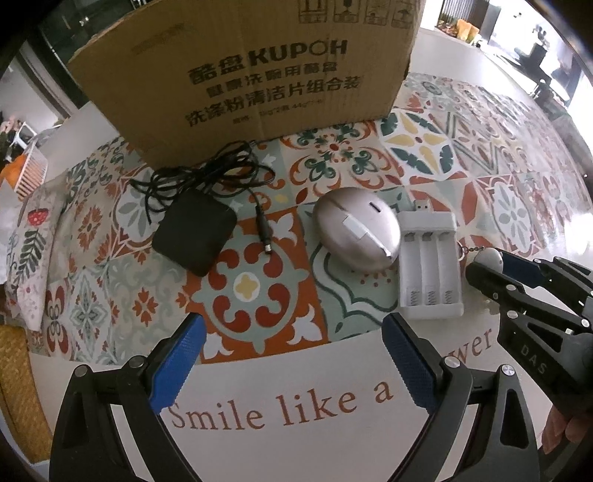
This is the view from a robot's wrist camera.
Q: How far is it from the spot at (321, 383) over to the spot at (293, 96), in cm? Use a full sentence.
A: The distance of the spot at (321, 383) from the spot at (293, 96) is about 20.5 centimetres.
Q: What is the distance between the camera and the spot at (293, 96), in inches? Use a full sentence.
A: The spot at (293, 96) appears at a camera distance of 5.5 inches.
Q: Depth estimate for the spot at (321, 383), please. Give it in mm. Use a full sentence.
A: From the viewpoint of this photo, the spot at (321, 383) is 134 millimetres away.
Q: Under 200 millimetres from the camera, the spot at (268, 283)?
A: yes
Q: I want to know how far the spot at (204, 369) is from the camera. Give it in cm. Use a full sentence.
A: From the viewpoint of this photo, the spot at (204, 369) is 14.0 centimetres away.
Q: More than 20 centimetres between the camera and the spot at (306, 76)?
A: no
